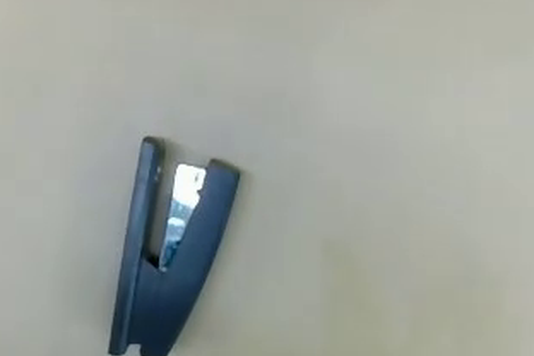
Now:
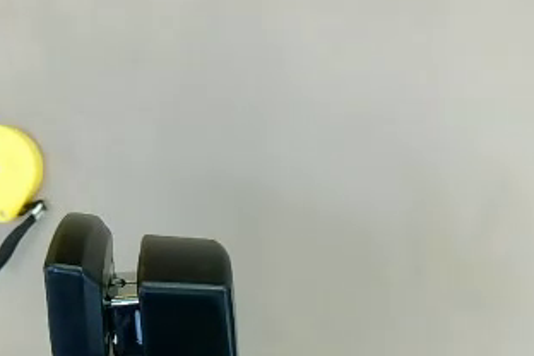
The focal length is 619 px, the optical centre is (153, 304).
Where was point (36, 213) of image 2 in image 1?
out of view
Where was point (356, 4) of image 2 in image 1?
[299, 40]
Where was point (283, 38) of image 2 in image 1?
[206, 74]
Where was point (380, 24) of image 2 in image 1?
[325, 67]
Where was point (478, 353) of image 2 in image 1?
out of view
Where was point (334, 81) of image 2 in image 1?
[260, 129]
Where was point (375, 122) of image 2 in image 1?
[303, 182]
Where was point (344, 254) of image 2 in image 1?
[249, 330]
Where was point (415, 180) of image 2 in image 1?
[344, 256]
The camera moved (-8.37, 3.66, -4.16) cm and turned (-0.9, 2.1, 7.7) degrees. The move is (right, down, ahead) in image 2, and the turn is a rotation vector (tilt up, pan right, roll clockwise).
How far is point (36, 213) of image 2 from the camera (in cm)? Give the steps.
Same point in image 1: out of view, so can't triangulate
Estimated depth ≈ 40.2 cm
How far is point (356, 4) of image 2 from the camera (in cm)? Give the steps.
Same point in image 1: (299, 40)
Lens distortion: too large to triangulate
Estimated depth ≈ 35.4 cm
